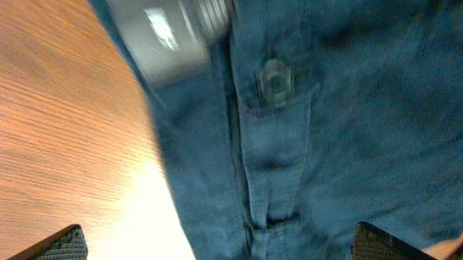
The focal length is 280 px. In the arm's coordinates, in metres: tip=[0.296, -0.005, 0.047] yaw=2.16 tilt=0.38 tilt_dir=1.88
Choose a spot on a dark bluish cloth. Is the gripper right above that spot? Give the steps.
Dark bluish cloth: pixel (370, 152)
Going straight down, the gripper lands at: (177, 145)
Gap right in the picture ≈ 0.146 m
Gap up in the picture ≈ -0.037 m
Picture right, in the arm's axes = (cos(yaw), sin(yaw)) = (cos(2.16), sin(2.16)) = (-0.556, 0.831)
Picture up, in the arm's axes = (-sin(yaw), cos(yaw)) = (-0.831, -0.556)
Move = gap right · picture right + gap up · picture up = 0.146 · (-0.556, 0.831) + (-0.037) · (-0.831, -0.556) = (-0.050, 0.142) m
Goal = tip + move = (0.296, -0.005) + (-0.050, 0.142) = (0.246, 0.137) m
Distance to move = √((-0.050)² + 0.142²) = 0.151 m
Lined up (within 0.02 m)? 0.151 ≥ 0.02, so no
